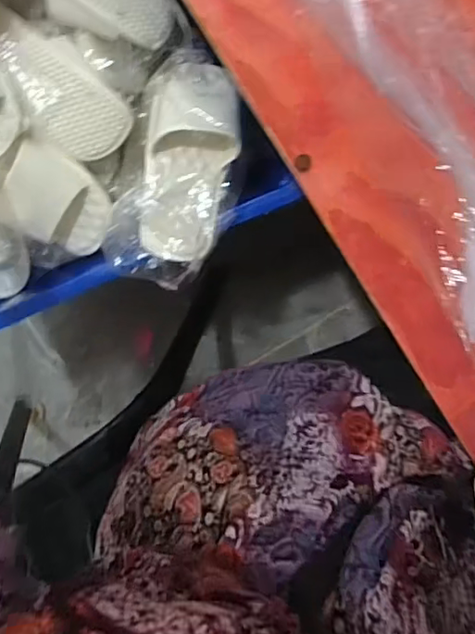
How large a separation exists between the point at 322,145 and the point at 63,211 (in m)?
0.311

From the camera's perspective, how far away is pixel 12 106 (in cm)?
54.3

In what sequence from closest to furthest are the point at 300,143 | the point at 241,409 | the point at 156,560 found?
the point at 156,560, the point at 300,143, the point at 241,409

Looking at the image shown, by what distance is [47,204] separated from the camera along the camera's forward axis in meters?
0.600

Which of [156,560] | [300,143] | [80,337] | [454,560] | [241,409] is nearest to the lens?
[156,560]

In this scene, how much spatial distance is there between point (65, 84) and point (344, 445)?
441 mm

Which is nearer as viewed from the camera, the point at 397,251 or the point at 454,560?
the point at 397,251

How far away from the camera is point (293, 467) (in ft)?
1.728

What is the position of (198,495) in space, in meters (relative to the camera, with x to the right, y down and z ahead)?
(-0.033, 0.126, 0.476)

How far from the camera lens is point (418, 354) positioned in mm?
530

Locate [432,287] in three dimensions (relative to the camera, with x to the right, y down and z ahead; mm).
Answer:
(166, -33, 505)

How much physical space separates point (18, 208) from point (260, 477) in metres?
0.369

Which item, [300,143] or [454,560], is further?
[454,560]

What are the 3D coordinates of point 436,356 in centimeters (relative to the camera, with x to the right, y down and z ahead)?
(17.2, 2.5, 53.4)

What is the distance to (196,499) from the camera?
0.476 meters

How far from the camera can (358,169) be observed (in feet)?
1.559

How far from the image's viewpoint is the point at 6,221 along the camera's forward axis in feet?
1.983

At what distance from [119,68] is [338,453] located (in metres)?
0.426

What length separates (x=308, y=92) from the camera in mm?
447

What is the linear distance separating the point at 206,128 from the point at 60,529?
17.06 inches

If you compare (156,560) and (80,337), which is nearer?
(156,560)

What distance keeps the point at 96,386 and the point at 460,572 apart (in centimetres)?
66.4

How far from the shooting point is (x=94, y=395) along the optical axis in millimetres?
1079
